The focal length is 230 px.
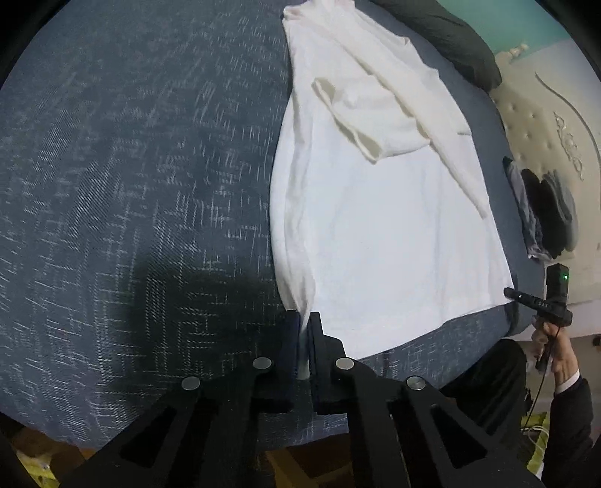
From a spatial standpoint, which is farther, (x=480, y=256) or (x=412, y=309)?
(x=480, y=256)

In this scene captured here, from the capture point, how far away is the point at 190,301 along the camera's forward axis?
0.111 metres

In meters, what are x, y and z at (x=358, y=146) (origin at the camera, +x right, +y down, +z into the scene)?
(0.054, -0.104, 0.198)

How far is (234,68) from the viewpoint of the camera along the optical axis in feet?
0.474

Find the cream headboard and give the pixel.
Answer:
[544,124]

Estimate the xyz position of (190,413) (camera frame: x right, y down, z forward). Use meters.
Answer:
(-0.033, 0.046, 0.052)

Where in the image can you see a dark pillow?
(450, 33)

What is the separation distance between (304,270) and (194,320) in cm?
6.9

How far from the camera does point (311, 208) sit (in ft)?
0.536

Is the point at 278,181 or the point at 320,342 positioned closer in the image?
the point at 320,342

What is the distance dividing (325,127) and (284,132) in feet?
0.155

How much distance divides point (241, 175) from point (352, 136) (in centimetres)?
12.2

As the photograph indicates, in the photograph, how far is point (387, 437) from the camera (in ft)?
0.146

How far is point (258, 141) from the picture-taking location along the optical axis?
143 mm

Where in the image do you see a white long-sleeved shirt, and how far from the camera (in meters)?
[379, 225], 0.195 meters

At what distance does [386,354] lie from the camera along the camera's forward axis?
0.180 m

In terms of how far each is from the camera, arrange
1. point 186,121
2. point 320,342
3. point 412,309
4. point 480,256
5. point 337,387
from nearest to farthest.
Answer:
point 337,387 < point 320,342 < point 186,121 < point 412,309 < point 480,256

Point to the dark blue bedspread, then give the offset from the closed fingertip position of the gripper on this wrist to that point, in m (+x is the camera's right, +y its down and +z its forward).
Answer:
(131,187), offset (-0.093, -0.074, -0.030)

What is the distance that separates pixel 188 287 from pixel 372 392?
9.8cm

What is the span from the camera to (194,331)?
0.109 meters

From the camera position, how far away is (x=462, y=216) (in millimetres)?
279
